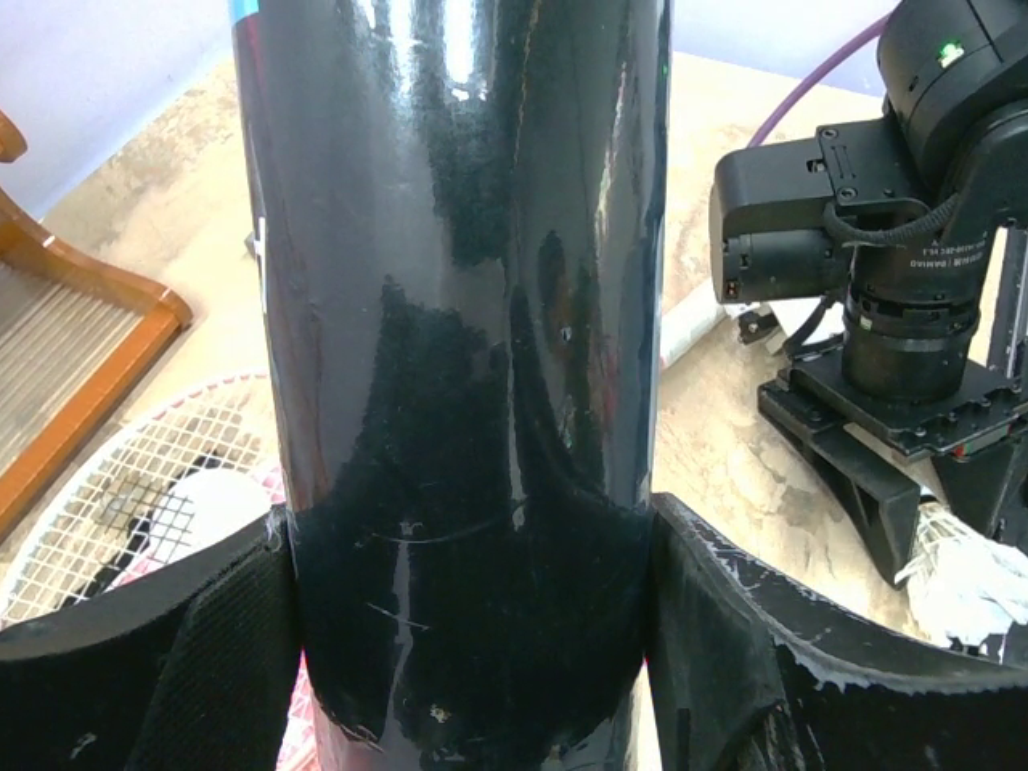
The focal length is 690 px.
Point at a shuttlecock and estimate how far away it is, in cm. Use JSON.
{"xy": [977, 587], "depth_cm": 35.4}
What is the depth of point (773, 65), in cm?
63.9
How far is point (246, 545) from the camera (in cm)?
11.1
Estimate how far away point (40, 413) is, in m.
0.449
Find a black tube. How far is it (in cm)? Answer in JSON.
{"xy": [456, 119], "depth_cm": 8.1}
